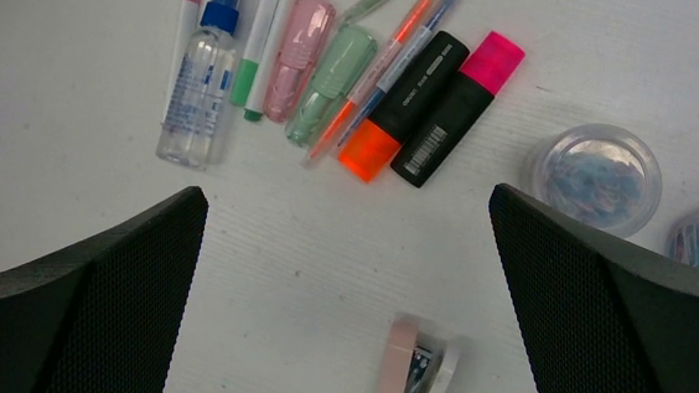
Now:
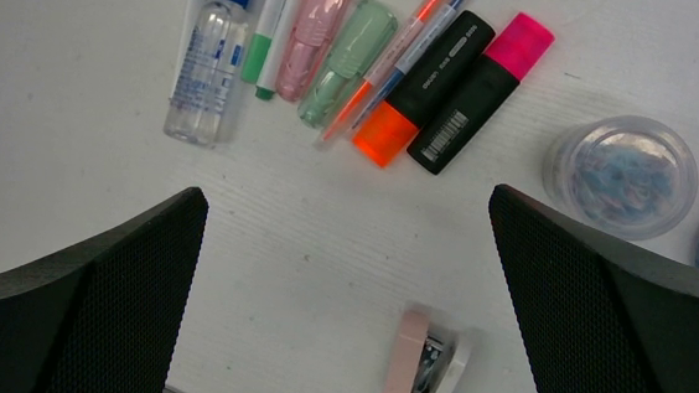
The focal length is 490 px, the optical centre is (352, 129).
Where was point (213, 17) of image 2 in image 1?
[202, 45]
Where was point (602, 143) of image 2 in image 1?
[571, 150]
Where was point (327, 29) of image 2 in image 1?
[311, 52]
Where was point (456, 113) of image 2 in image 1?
[436, 128]
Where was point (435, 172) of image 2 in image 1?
[418, 185]
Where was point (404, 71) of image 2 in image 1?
[385, 89]
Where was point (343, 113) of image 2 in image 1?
[329, 132]
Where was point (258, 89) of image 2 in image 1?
[246, 112]
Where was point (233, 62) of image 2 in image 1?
[222, 87]
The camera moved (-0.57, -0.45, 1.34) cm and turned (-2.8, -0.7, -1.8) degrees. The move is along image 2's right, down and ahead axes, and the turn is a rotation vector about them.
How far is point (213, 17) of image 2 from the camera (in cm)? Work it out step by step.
In image 1: (202, 45)
Lens distortion: small
With the camera's turn undone = (202, 45) rotated by (2.8, 0.7, 1.8) degrees = (210, 16)
Shift in x = 210 − 213 = -3 px, too small to triangulate
Depth ≈ 30.4 cm
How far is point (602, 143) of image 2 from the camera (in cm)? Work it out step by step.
In image 1: (571, 150)
Lens distortion: small
With the camera's turn undone = (571, 150) rotated by (2.8, 0.7, 1.8) degrees = (578, 133)
Shift in x = 578 − 602 = -24 px
Pixels from centre = 578 − 352 = 226 px
Depth = (focal length × move right − pixels from centre × move ahead) ÷ shift = (490 × (-0.57) − 226 × 1.34) ÷ (-24) = (-279.3 − 302.84) ÷ (-24) = -582.14 ÷ (-24) = 24.3 cm
